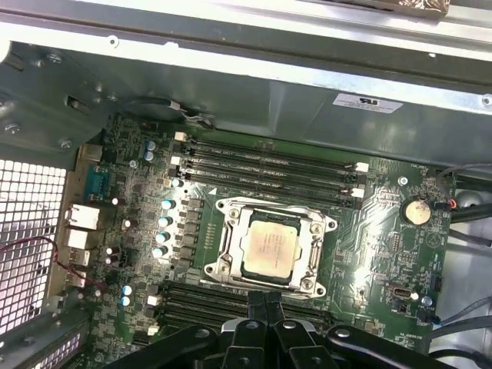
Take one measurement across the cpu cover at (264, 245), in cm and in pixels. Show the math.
Actual size ≈ 8.3 cm
Edges: (220, 238), (320, 255)
Apparent size = √((320 - 220)² + (255 - 238)²) = 101 px
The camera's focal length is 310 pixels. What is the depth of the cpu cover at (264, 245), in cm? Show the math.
Distance = focal length · actual size / apparent size = 310 · 8.3 / 101 = 25.5 cm
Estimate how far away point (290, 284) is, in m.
0.248
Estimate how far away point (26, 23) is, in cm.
11.7
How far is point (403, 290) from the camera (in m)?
0.239
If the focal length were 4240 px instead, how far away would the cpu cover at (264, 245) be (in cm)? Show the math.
Distance = focal length · actual size / apparent size = 4240 · 8.3 / 101 = 348.4 cm
